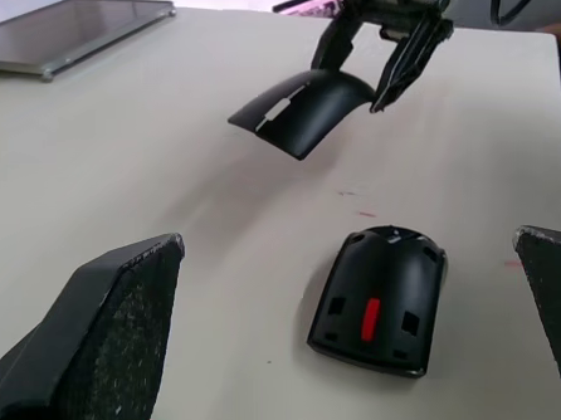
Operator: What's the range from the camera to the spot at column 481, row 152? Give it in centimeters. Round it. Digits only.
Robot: 39
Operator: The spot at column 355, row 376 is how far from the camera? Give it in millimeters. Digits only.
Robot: 228
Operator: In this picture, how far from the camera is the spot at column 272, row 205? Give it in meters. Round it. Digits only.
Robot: 0.35
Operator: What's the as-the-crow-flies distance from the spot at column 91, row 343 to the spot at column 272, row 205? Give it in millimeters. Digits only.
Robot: 286
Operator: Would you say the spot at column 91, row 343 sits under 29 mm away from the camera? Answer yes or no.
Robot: no
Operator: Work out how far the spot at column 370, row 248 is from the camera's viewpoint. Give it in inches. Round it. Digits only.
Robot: 11
